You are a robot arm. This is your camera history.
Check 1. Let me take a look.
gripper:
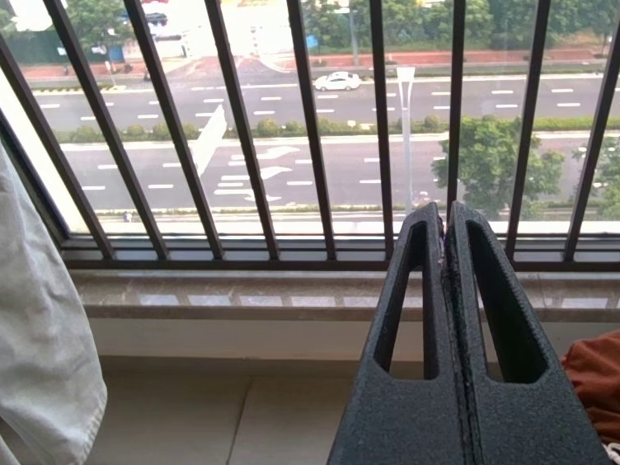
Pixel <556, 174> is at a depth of 97.8 cm.
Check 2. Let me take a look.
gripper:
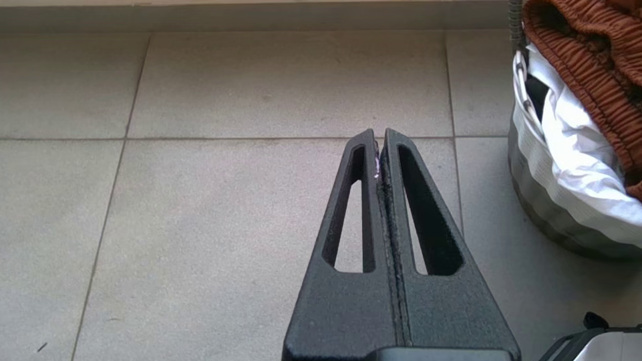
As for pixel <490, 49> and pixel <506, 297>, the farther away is pixel <490, 49>.
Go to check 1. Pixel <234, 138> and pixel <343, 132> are 20.7 cm apart.
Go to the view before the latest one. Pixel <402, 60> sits 87.2 cm from the camera.
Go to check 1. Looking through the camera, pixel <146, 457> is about 127.5 cm away.
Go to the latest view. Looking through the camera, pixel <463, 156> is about 75.6 cm away.
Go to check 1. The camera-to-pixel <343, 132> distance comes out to 99.2 cm.
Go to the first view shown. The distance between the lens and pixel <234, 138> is 104.5 cm.
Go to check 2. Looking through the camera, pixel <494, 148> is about 75.7 cm away.
